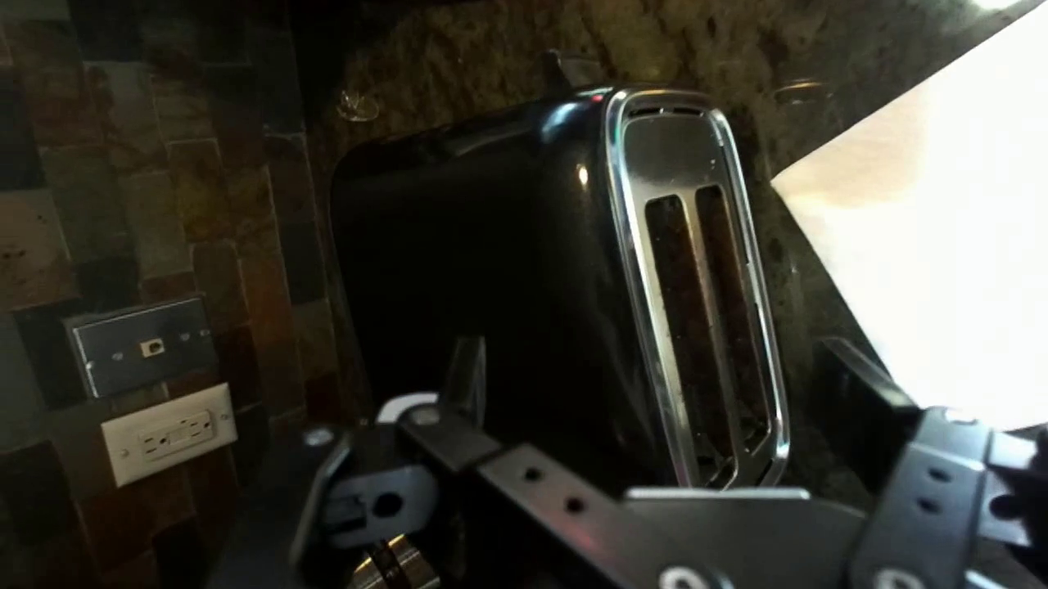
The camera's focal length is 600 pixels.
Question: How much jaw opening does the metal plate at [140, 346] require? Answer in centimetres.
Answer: 7.7 centimetres

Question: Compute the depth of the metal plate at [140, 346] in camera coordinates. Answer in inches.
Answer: 23.6 inches

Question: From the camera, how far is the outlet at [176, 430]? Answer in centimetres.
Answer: 63.9 centimetres

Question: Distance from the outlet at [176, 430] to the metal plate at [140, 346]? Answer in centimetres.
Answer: 10.2 centimetres

